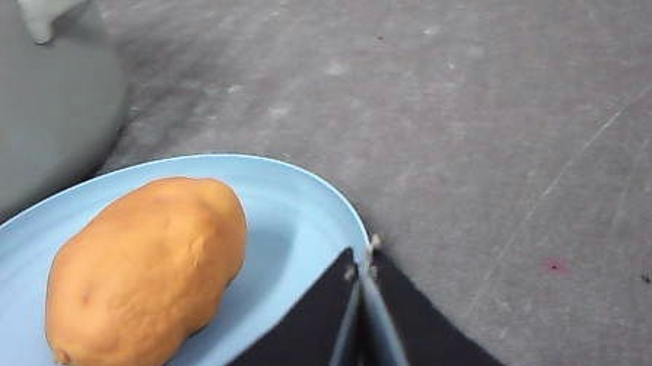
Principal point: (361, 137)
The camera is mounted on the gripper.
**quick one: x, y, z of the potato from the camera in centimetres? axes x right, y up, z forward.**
(-8.3, -5.4, 24.5)

